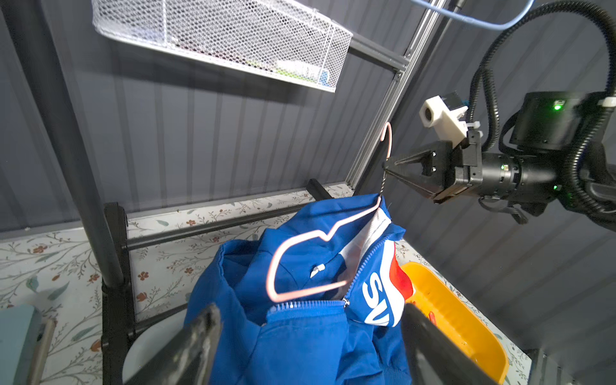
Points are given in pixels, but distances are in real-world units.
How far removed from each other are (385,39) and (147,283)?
81.5cm

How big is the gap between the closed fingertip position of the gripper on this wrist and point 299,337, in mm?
85

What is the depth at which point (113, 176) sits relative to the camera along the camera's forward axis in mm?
450

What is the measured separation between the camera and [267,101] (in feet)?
1.789

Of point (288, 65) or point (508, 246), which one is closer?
point (288, 65)

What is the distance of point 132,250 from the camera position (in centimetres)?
42.7

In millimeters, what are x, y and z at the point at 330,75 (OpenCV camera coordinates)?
(48, -232, 458)

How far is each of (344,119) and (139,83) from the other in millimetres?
561

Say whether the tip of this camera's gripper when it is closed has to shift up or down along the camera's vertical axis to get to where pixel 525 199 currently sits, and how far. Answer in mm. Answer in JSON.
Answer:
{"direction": "up", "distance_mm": 42}

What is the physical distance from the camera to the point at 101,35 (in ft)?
1.077

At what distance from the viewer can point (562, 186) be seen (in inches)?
9.56

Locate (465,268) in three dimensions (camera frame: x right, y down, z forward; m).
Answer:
(0.496, 0.224, 0.680)

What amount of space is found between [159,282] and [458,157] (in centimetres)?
51.7

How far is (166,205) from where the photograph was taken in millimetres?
557

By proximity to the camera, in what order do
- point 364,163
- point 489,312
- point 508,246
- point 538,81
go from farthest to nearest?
point 364,163, point 489,312, point 508,246, point 538,81

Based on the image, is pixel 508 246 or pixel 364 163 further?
pixel 364 163

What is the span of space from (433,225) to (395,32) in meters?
0.585

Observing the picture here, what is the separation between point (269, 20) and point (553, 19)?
2.112 feet

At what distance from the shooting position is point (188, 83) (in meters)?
0.428

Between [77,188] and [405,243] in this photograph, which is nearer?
[77,188]

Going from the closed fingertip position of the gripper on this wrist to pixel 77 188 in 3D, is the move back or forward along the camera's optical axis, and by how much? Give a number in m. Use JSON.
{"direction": "forward", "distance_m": 0.136}

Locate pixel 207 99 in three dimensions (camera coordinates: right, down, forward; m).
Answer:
(-0.215, -0.187, 0.464)

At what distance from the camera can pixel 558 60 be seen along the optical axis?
490 mm

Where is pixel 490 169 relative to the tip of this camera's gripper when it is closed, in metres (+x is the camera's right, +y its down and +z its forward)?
(0.210, -0.075, 0.152)

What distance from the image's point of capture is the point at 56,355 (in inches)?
11.43

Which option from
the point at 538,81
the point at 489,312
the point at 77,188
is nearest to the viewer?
the point at 77,188

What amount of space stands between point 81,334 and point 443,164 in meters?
0.559
